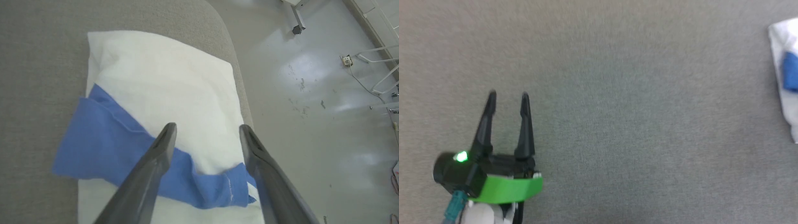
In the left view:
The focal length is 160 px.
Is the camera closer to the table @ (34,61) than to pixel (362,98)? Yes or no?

Yes

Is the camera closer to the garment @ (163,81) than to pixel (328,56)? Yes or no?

Yes

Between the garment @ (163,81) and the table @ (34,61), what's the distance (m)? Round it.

Approximately 0.11 metres

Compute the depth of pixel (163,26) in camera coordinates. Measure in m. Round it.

Approximately 0.21 metres

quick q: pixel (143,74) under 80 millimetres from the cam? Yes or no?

No

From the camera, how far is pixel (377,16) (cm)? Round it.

Approximately 188 centimetres

